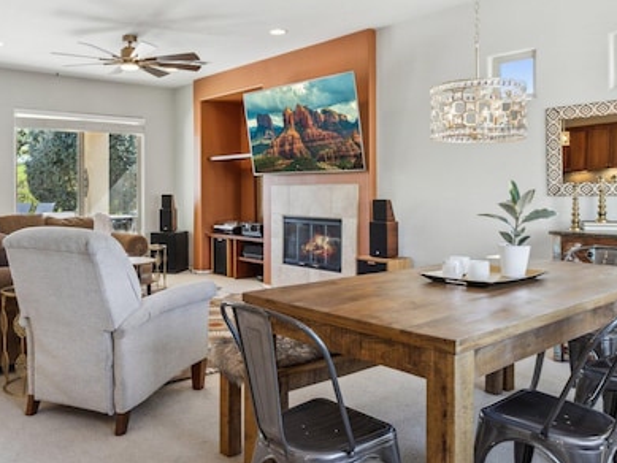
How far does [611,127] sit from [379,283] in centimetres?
256

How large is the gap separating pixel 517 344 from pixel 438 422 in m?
0.41

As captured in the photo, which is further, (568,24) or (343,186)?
(343,186)

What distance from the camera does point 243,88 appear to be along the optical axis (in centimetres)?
676

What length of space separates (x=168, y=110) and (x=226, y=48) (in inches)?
97.6

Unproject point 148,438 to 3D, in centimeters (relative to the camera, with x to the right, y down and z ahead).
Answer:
(-76, 98, 263)

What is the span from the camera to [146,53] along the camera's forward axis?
216 inches

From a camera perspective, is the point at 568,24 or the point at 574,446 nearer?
the point at 574,446

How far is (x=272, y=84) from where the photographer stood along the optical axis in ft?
20.9

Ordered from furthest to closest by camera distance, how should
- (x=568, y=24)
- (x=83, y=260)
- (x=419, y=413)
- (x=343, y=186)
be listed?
1. (x=343, y=186)
2. (x=568, y=24)
3. (x=419, y=413)
4. (x=83, y=260)

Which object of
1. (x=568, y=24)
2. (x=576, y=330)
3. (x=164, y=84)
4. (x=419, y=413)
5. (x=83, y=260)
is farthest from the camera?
(x=164, y=84)

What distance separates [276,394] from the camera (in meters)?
1.62

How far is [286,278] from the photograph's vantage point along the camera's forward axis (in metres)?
6.45

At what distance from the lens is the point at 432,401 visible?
61.6 inches

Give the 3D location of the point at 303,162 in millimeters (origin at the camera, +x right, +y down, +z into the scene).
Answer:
(-61, -770, 6091)

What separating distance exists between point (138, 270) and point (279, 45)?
2836mm

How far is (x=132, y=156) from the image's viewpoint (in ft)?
25.6

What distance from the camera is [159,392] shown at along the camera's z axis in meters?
3.21

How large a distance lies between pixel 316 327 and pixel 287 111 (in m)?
4.48

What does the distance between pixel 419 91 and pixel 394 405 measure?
117 inches

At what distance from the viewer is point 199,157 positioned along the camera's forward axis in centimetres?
752

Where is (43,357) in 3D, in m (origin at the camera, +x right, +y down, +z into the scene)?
(-1.36, 0.65, 2.78)

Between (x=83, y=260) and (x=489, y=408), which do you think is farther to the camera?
(x=83, y=260)
